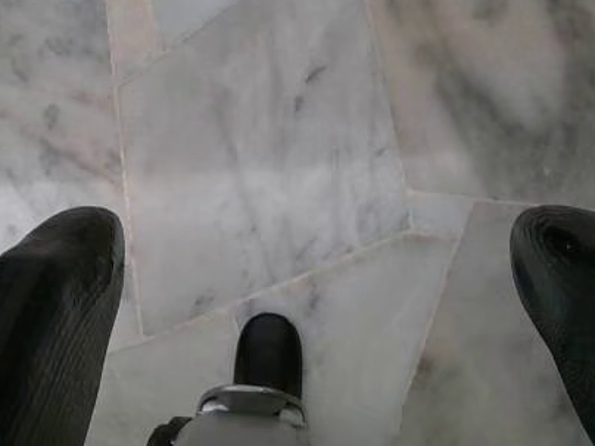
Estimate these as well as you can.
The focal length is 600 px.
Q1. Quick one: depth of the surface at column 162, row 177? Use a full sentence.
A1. The surface at column 162, row 177 sits 70.7 centimeters from the camera.

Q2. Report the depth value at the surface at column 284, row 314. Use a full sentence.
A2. Along the camera's viewing axis, the surface at column 284, row 314 is 68.6 centimeters out.

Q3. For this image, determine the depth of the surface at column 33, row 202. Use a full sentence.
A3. The surface at column 33, row 202 appears at a camera distance of 70.6 centimeters.

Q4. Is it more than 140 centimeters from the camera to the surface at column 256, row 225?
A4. no

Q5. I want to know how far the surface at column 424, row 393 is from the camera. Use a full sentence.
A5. The image puts the surface at column 424, row 393 at a depth of 67.4 centimeters.

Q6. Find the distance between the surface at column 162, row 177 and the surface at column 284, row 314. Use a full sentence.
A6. Going straight from the surface at column 162, row 177 to the surface at column 284, row 314 covers 21.6 centimeters.

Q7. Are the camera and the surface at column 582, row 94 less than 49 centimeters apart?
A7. no

